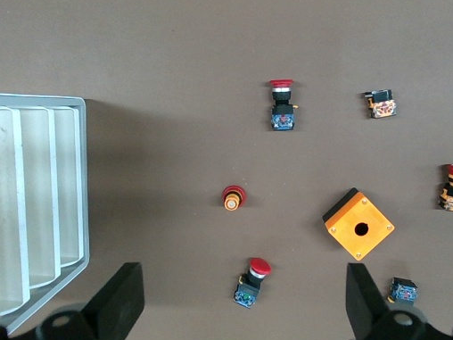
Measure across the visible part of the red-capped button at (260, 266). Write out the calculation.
True span ≈ 3.7 cm
Endpoints: (252, 258), (268, 274)
Span in the image = √((268 − 252)² + (274 − 258)²) = 23 px
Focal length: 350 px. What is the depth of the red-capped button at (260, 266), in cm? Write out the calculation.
Depth = focal length × true span / span in the image = 350 × 3.7 / 23 = 56.3 cm
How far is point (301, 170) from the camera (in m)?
0.57
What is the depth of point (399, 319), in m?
0.11
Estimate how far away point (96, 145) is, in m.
0.56
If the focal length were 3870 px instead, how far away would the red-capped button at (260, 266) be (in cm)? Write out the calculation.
Depth = focal length × true span / span in the image = 3870 × 3.7 / 23 = 622.6 cm
